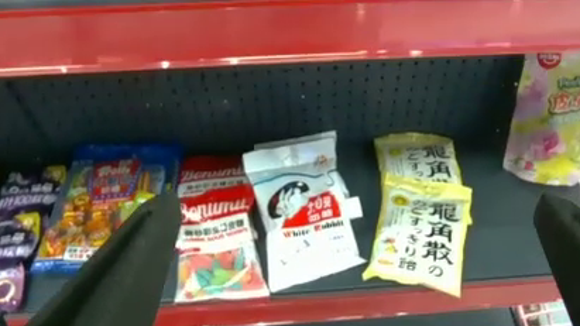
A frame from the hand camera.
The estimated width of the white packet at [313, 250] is 4.9 inches.
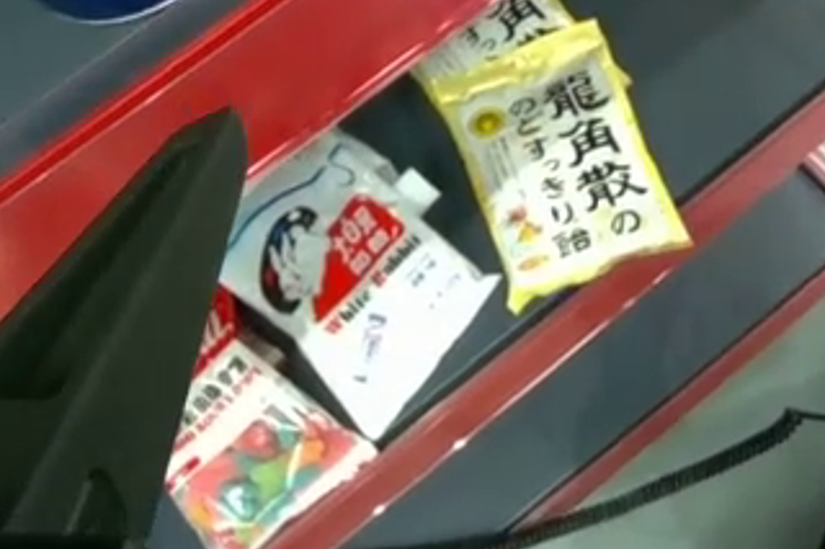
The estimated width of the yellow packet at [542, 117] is 4.9 inches.
